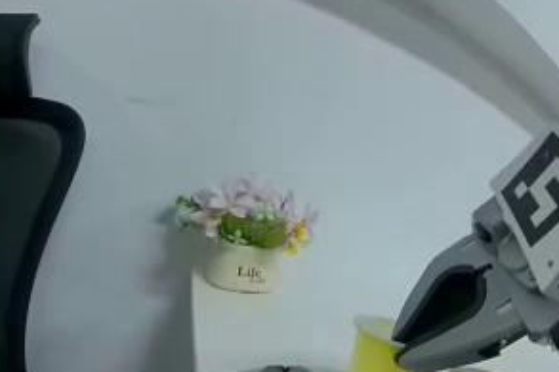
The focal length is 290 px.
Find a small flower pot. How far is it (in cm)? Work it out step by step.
Position in the image: (237, 268)
Opposite edges: (211, 263), (277, 274)
Size in pixels = √((277 − 211)² + (274 − 263)²) = 67 px
Actual size ≈ 11.2 cm
Distance = focal length × actual size ÷ size in pixels = 290 × 11.2 ÷ 67 = 48.5 cm
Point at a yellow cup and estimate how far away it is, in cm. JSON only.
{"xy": [372, 359], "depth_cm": 22.4}
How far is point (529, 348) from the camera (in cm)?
42.4
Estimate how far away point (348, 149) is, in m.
0.602
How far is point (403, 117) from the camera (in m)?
0.628
